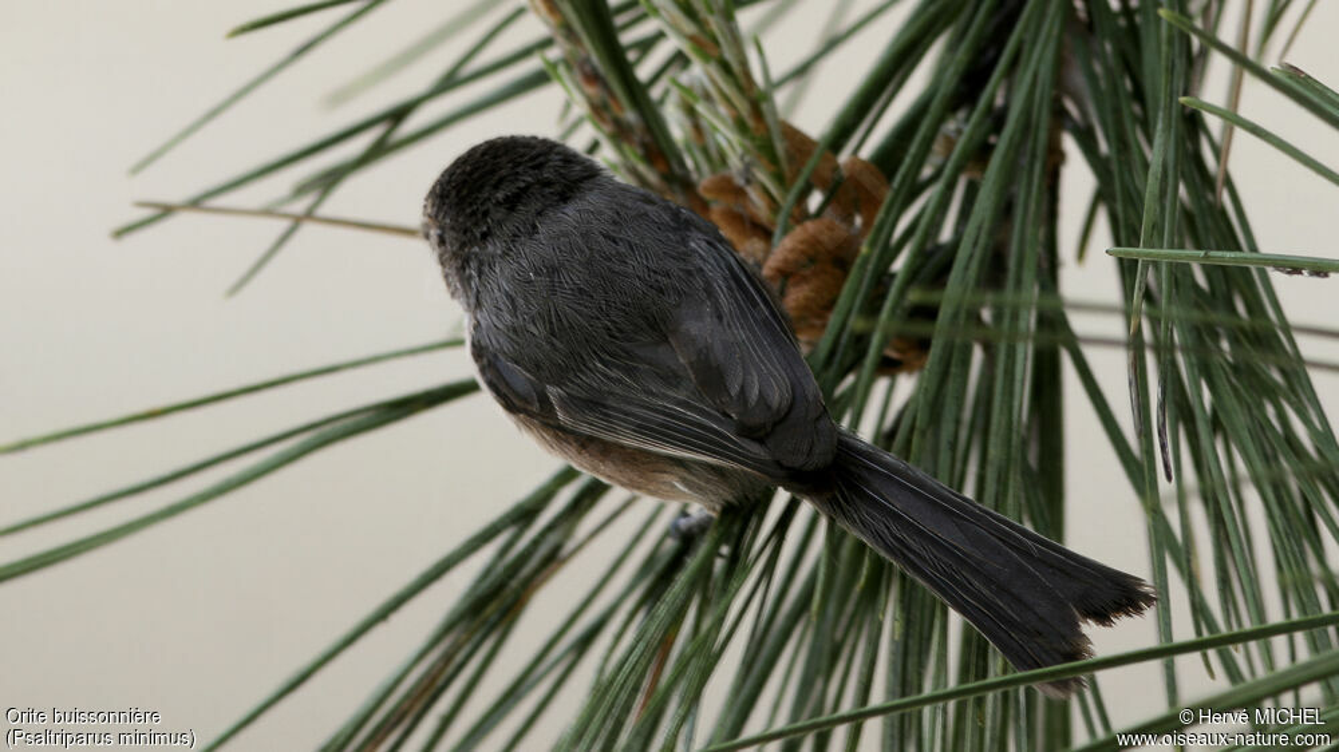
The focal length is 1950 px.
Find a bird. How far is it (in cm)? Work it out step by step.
Location: (717, 387)
Edge pixels: (427, 194), (1086, 644)
Size in pixels = √((1086 − 427)² + (644 − 194)²) = 798 px
Physical size ≈ 9.8 cm
Depth = focal length × physical size / size in pixels = 1950 × 9.8 / 798 = 23.9 cm
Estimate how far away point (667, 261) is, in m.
0.25
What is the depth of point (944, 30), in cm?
22.5
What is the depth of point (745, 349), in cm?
22.8
